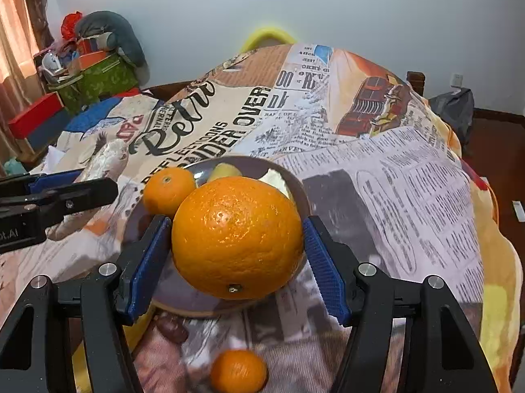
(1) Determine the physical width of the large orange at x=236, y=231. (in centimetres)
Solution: 5.9 cm
